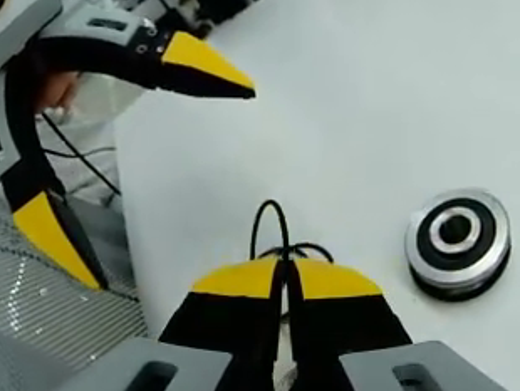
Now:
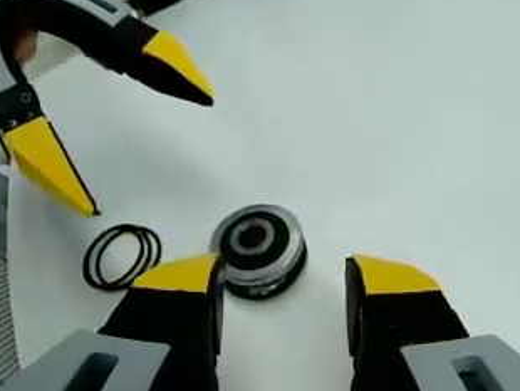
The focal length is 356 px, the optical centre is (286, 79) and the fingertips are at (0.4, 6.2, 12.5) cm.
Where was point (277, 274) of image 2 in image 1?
[485, 271]
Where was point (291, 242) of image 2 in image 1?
[497, 237]
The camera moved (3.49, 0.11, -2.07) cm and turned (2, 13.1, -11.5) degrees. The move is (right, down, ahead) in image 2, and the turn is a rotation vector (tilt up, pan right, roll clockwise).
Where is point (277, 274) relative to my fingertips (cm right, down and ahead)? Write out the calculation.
Same point in image 1: (485, 271)
Lens distortion: too large to triangulate
Estimated depth ≈ 12.7 cm
Right of the camera ≈ -0.3 cm
Down from the camera ≈ 7.8 cm
From the fingertips = (right, down, depth) - fingertips = (-0.3, 7.8, 12.7) - (0.4, 6.2, 12.5) = (-0.7, 1.6, 0.2) cm
Between the fingers? maybe
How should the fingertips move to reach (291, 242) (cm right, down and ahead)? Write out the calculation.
Same point in image 1: (497, 237)
Lens distortion: too large to triangulate
Estimated depth ≈ 13.7 cm
Right of the camera ≈ 0.2 cm
Down from the camera ≈ 6.8 cm
From the fingertips = (right, down, depth) - fingertips = (0.2, 6.8, 13.7) - (0.4, 6.2, 12.5) = (-0.2, 0.6, 1.2) cm
Between the fingers? maybe
